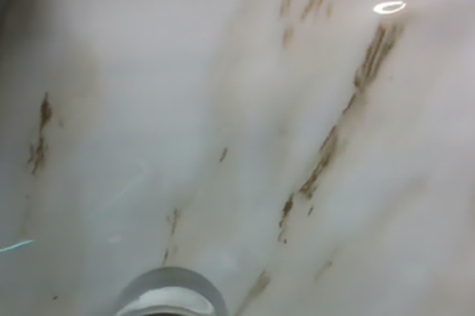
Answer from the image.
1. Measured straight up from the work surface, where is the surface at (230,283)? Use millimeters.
0 mm
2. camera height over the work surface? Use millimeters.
336 mm
